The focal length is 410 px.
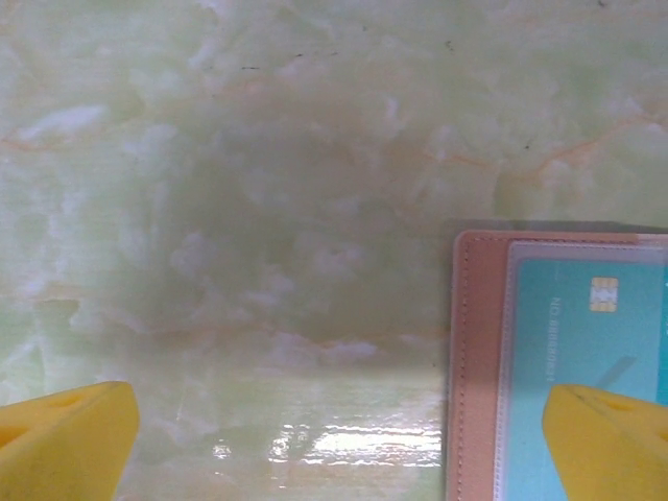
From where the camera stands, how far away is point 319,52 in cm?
13.8

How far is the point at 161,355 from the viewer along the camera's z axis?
140mm

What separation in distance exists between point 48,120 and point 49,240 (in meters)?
0.041

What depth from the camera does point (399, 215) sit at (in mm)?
139

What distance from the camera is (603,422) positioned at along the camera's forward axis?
0.072 meters

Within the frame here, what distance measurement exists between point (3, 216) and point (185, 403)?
89mm

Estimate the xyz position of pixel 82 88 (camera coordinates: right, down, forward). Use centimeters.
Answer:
(-8.6, -5.5, 13.8)

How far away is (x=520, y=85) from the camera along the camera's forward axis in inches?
5.43

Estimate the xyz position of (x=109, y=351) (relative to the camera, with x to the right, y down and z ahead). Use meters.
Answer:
(-0.077, 0.035, 0.140)

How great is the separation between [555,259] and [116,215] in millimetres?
148

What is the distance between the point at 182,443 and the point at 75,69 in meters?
0.133

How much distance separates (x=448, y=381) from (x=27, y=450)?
0.382 ft

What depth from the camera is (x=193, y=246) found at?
13.9cm

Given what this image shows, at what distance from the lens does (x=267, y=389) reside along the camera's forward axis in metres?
0.140

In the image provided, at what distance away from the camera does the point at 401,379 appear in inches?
5.50

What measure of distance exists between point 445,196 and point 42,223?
0.453ft

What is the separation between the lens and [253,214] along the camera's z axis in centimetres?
13.9

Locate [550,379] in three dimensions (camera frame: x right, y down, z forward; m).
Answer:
(0.071, 0.042, 0.134)
